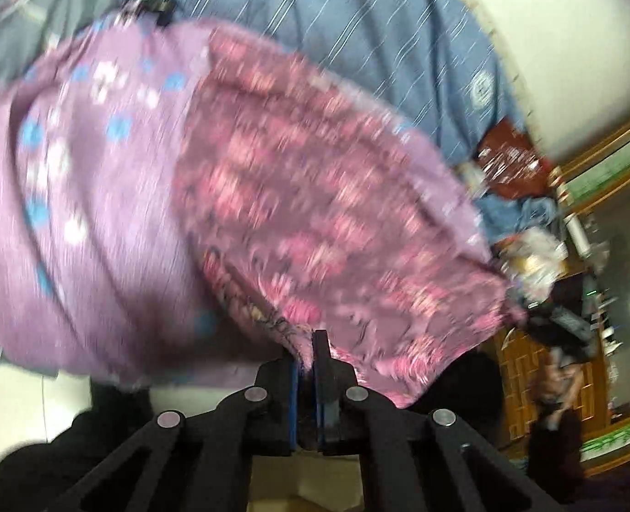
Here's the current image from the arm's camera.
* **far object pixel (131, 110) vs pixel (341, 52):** Pixel (341, 52)
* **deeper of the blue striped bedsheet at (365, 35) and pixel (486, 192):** Pixel (486, 192)
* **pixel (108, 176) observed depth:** 0.161m
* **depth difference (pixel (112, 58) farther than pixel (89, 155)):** 0.038m
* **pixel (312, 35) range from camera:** 0.429m
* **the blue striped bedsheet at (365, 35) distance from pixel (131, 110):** 0.510m
